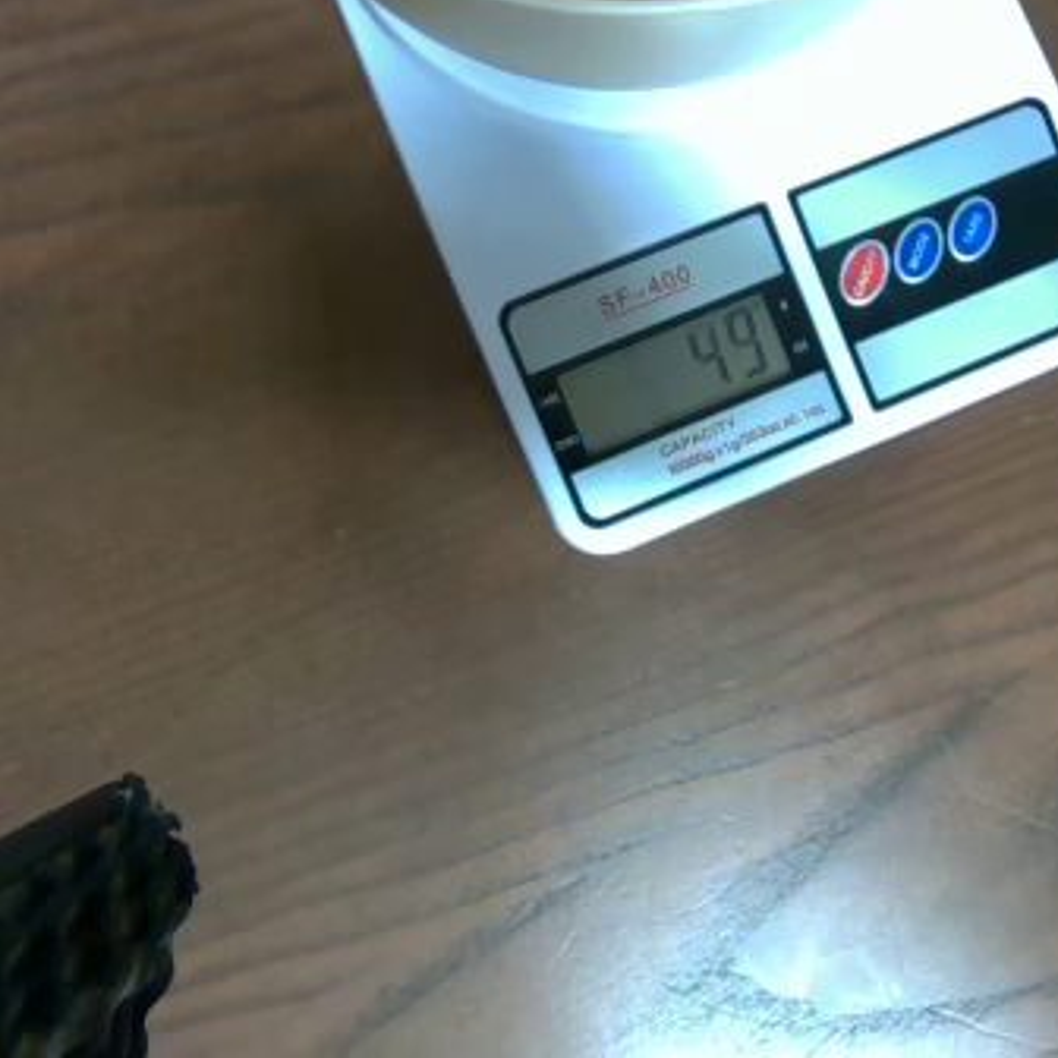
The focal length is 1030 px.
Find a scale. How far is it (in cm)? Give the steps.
Pixel: (782, 253)
Endpoints: (451, 270), (1030, 30)
Apparent span = √((1030 - 451)² + (270 - 30)²) = 627 px
True span ≈ 14.9 cm
Distance = focal length × true span / apparent span = 1030 × 14.9 / 627 = 24.5 cm
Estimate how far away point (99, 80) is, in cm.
25.2
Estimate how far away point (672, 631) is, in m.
0.247
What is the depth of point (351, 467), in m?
0.246
